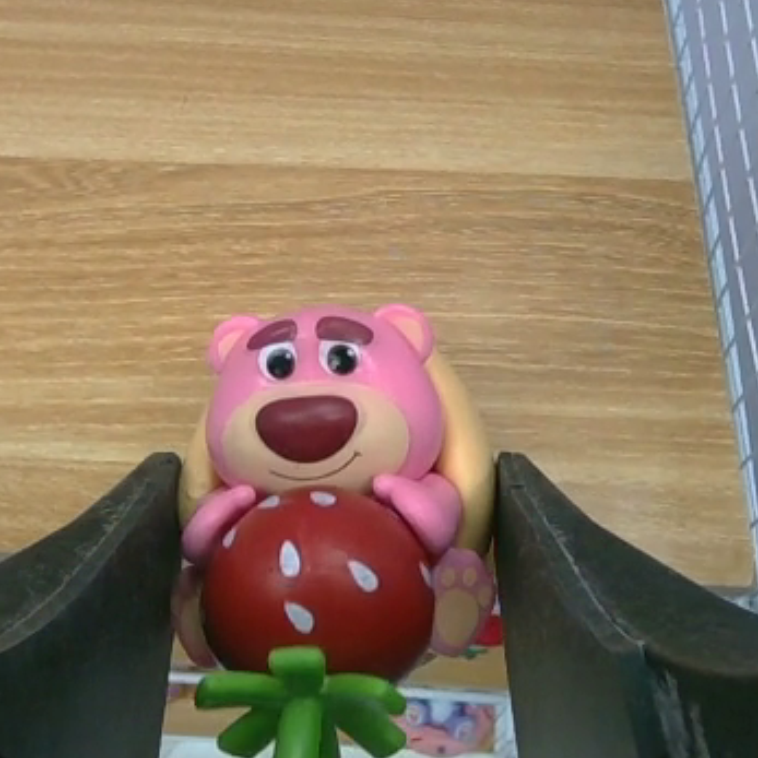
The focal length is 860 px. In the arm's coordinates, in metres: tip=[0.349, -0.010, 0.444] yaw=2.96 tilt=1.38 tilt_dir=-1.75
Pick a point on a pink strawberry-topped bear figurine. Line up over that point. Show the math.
Pink strawberry-topped bear figurine: pixel (335, 400)
Going straight down, the gripper lands at: (342, 474)
Error right in the picture ≈ 0.000 m
Error up in the picture ≈ 0.001 m
Picture right, in the arm's axes = (cos(yaw), sin(yaw)) = (cos(2.96), sin(2.96)) = (-0.984, 0.181)
Picture up, in the arm's axes = (-sin(yaw), cos(yaw)) = (-0.181, -0.984)
Move = error right × picture right + error up × picture up = 0.000 × (-0.984, 0.181) + 0.001 × (-0.181, -0.984) = (0.000, -0.001) m
Target = tip + move = (0.349, -0.010) + (0.000, -0.001) = (0.349, -0.011) m
Distance to move = √(0.000² + (-0.001)²) = 0.001 m
Lined up before moving (within 0.02 m)? 0.001 < 0.02, so yes
